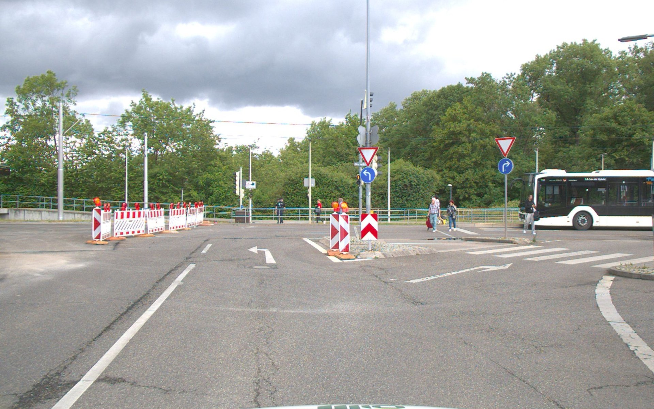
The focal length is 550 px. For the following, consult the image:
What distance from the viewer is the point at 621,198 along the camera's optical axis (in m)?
30.8

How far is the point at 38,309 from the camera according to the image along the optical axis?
25.0ft

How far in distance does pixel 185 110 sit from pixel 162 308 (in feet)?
159

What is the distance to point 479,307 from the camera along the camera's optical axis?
8530mm

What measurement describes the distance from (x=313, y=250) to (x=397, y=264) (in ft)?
14.0

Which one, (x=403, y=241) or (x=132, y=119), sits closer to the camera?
(x=403, y=241)

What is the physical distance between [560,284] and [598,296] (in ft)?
4.46

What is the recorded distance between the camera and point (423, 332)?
6.83m

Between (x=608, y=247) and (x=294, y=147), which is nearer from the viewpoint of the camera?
(x=608, y=247)

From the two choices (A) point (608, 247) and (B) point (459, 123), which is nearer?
(A) point (608, 247)

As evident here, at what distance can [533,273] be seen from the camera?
12.7 meters

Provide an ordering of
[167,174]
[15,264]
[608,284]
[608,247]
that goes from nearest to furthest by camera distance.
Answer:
[608,284] < [15,264] < [608,247] < [167,174]

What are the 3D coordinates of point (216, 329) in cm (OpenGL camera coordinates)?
(-142, -149, -672)

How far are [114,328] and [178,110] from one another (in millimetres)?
49250

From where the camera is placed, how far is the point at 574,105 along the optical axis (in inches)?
2871

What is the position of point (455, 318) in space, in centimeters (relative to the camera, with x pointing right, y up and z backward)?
(171, -155, -762)

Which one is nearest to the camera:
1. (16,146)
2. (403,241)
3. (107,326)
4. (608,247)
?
(107,326)

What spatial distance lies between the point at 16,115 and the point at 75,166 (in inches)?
314

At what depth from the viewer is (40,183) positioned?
49.2m

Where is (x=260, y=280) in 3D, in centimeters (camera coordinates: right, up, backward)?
(-147, -153, -1117)

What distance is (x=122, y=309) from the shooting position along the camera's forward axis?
7.89 m

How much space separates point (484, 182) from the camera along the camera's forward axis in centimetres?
7028

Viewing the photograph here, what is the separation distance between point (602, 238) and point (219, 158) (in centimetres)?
3694
